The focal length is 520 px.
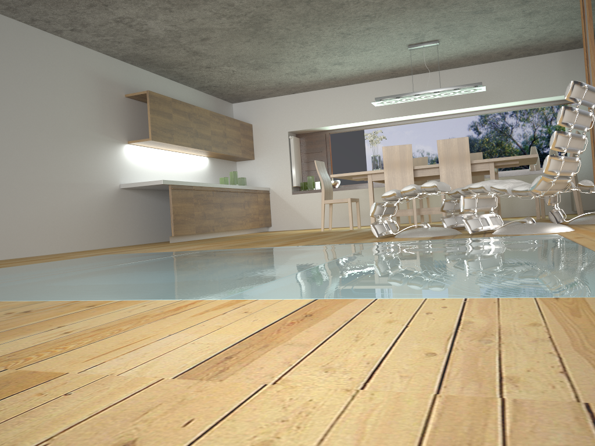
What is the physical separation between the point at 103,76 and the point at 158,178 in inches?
63.0

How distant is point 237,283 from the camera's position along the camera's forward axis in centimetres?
182

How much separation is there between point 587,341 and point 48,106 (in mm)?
5941

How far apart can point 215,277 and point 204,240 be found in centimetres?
497

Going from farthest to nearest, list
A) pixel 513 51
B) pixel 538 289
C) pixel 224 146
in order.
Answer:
pixel 224 146 → pixel 513 51 → pixel 538 289

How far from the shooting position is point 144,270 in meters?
2.61

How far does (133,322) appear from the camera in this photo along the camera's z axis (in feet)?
3.94

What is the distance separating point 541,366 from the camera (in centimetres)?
68

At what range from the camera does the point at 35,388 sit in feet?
2.41

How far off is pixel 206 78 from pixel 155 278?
6209mm

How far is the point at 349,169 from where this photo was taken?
9372 mm

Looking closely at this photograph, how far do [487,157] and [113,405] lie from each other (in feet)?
28.4

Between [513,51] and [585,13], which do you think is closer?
[585,13]

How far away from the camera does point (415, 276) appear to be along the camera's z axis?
1.67 metres

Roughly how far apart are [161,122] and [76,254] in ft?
7.85

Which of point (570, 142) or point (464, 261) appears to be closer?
point (464, 261)

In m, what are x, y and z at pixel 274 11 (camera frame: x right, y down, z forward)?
(-0.25, -2.11, 5.54)

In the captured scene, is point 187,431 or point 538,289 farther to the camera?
point 538,289

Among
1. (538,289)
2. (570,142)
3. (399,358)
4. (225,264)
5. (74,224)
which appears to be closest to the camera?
(399,358)

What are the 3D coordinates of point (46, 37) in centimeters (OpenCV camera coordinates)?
(-277, -187, 567)

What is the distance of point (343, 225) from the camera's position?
898 centimetres

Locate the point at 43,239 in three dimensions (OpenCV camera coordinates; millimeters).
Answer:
(-2689, 339, 5449)

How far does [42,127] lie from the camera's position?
18.2 ft
